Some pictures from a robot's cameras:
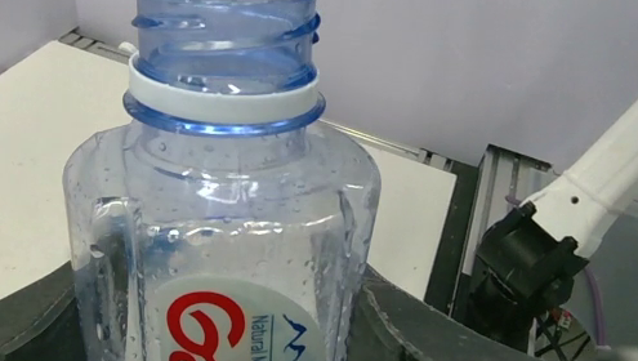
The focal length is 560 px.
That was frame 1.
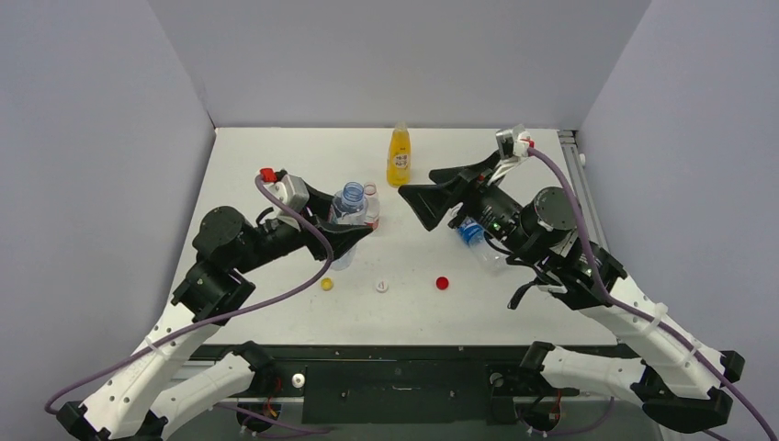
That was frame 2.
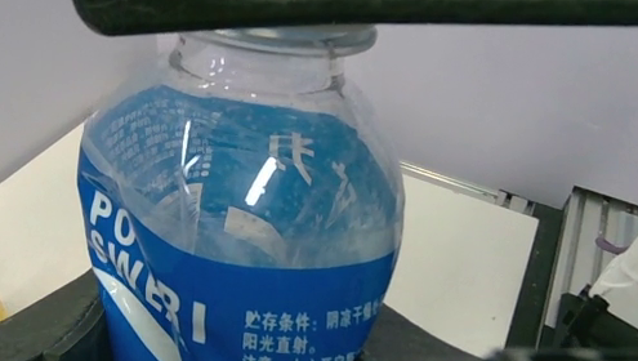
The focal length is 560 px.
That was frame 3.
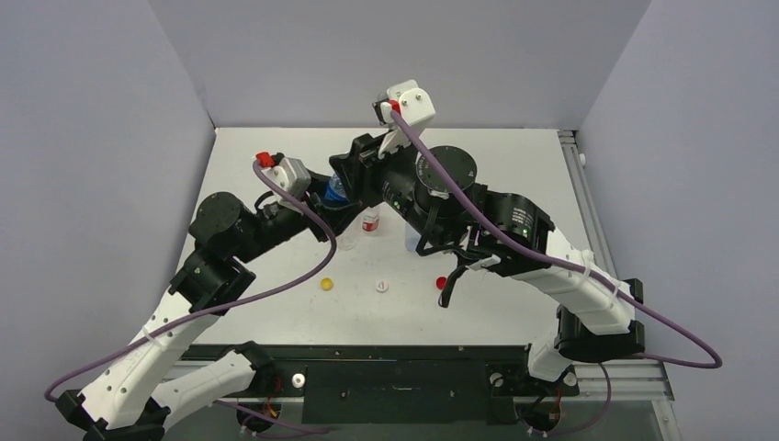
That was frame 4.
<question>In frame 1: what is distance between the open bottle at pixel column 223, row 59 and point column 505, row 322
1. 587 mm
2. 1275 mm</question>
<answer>1.</answer>
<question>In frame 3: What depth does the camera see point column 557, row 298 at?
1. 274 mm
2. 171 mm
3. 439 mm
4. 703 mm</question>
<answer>4.</answer>
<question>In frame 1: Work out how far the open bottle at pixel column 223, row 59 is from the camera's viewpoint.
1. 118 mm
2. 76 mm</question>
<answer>2.</answer>
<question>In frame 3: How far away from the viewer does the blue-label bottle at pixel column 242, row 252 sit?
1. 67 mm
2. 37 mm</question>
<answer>1.</answer>
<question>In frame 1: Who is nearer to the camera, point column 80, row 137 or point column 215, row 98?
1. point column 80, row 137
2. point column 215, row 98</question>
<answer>2.</answer>
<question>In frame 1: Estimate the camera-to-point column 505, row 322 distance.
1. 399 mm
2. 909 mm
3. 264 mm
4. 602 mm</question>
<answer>4.</answer>
